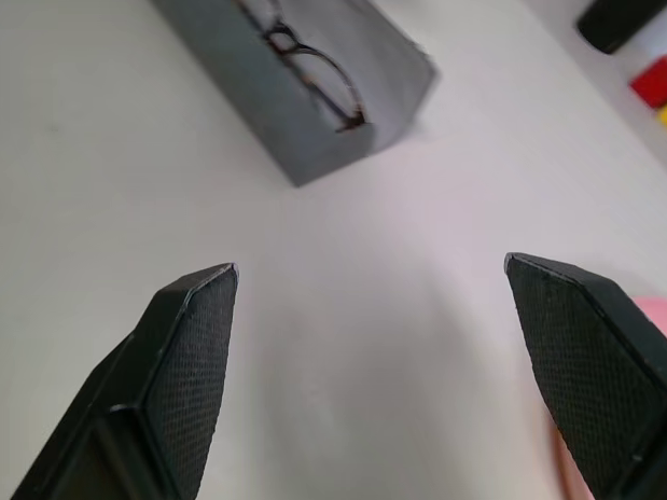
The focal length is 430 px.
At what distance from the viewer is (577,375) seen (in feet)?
0.244

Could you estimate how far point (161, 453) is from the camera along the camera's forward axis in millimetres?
60

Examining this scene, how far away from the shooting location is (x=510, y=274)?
102 mm

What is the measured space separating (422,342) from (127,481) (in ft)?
0.524

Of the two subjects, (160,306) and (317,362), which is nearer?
(160,306)

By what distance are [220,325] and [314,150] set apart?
13.9 cm

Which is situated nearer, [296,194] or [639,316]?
[639,316]

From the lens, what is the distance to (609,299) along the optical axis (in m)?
0.071

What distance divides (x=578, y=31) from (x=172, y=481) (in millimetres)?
629

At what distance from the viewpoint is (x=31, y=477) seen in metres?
0.051

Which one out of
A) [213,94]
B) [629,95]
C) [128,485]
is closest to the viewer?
[128,485]

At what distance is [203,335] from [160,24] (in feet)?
0.770

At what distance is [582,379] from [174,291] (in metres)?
0.073

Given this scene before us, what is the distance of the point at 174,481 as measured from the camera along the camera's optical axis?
6.4cm

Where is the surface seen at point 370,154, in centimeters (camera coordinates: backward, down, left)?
(-25.1, -5.6, -2.2)

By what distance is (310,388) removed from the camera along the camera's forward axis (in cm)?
16.6

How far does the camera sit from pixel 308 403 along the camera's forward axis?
0.163 meters

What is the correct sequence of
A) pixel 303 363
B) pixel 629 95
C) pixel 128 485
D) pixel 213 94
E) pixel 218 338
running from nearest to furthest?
pixel 128 485 → pixel 218 338 → pixel 303 363 → pixel 213 94 → pixel 629 95

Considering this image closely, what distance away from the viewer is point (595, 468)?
7.0 cm

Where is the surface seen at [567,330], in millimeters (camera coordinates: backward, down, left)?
(-77, 15, -43)

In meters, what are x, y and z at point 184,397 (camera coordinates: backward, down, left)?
(-0.068, 0.024, 0.024)

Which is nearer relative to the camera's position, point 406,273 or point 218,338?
point 218,338

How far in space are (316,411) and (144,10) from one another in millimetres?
241
